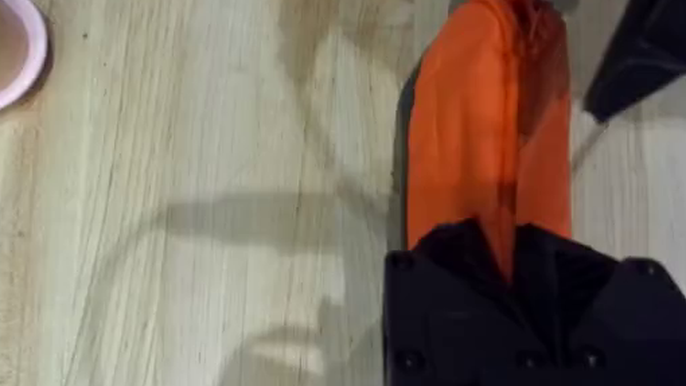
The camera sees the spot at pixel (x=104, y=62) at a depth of 29.3 cm.
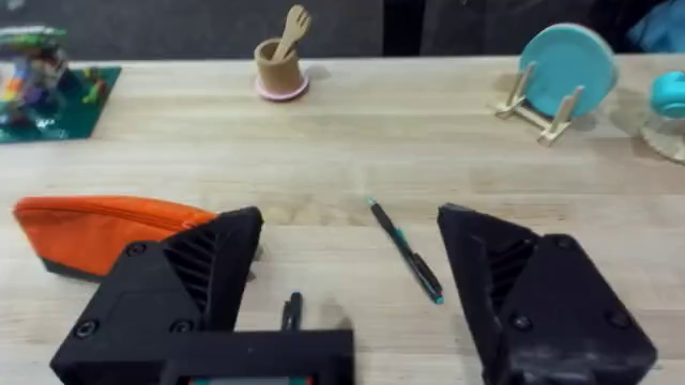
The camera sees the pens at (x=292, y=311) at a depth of 38.5 cm.
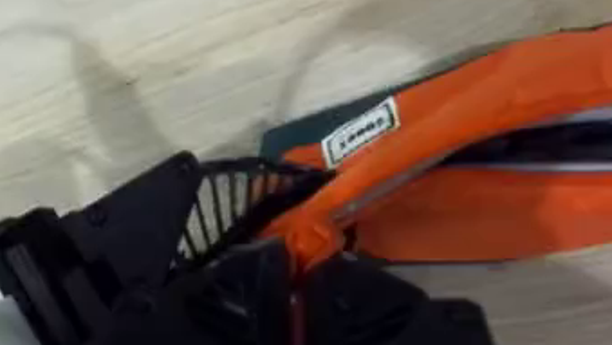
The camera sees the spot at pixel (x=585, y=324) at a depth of 31.6 cm.
